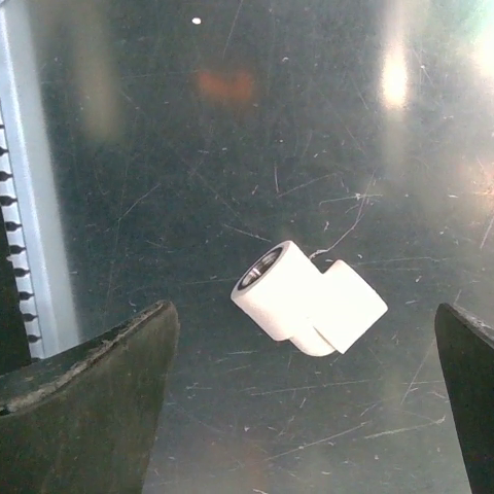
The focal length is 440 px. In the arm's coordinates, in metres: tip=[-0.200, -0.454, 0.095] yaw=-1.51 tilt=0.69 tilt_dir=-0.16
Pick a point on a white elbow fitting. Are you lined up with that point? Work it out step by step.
White elbow fitting: at (315, 309)
Spot straight below the gripper: (287, 269)
Offset right in the image: about 0.012 m
Offset up in the image: about -0.018 m
Image right, in the arm's axes = (cos(yaw), sin(yaw)) = (cos(-1.51), sin(-1.51)) = (0.061, -0.998)
Image up, in the arm's axes = (-sin(yaw), cos(yaw)) = (0.998, 0.061)
Move = offset right * image right + offset up * image up = 0.012 * (0.061, -0.998) + (-0.018) * (0.998, 0.061) = (-0.017, -0.013) m
Target = tip + move = (-0.200, -0.454) + (-0.017, -0.013) = (-0.217, -0.467) m
Length of the move = sqrt((-0.017)^2 + (-0.013)^2) = 0.021 m
Lined up (within 0.02 m)? 0.021 >= 0.02, so no
